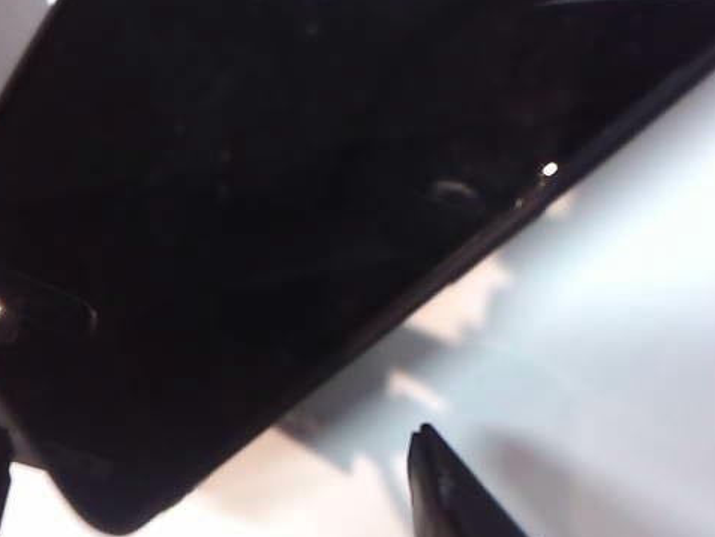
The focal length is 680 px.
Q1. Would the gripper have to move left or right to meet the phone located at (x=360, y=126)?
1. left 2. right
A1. 2.

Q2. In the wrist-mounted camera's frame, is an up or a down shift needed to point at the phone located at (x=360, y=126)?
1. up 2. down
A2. 1.

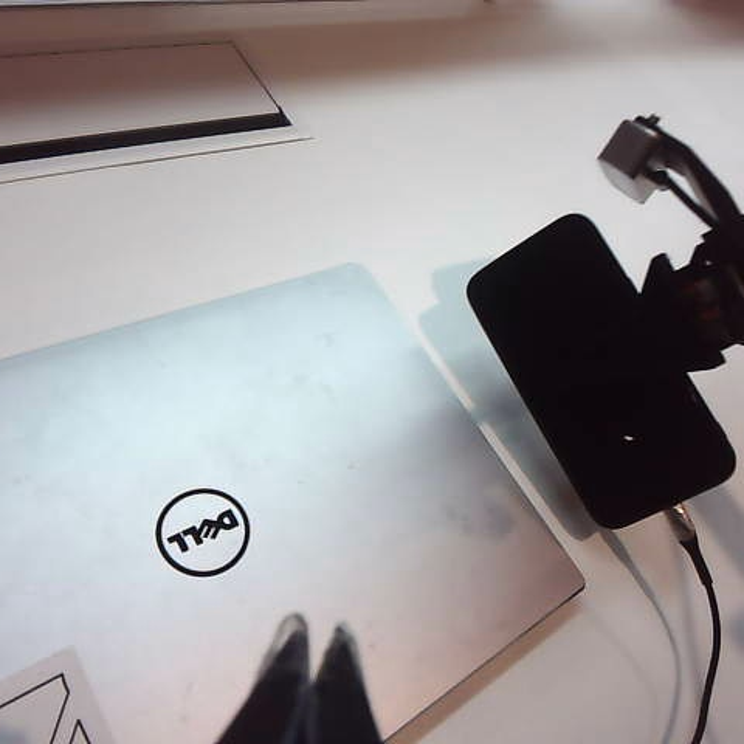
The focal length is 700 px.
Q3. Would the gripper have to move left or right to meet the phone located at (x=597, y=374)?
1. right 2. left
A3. 1.

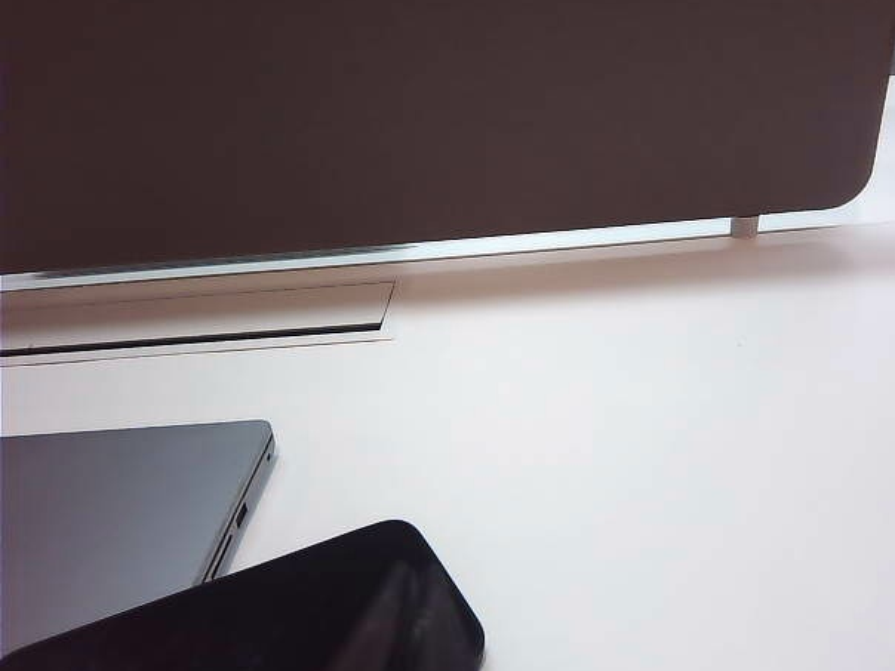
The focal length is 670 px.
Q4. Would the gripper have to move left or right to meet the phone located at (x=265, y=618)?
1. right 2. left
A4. 2.

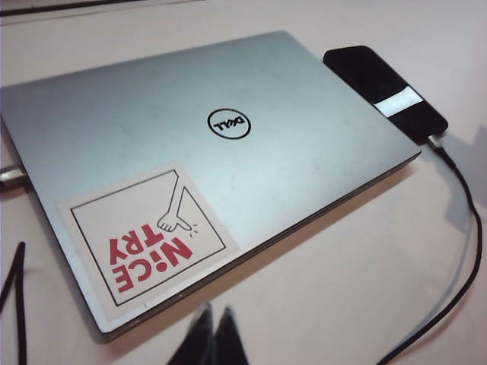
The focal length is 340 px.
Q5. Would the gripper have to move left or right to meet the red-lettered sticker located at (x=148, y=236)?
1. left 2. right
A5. 1.

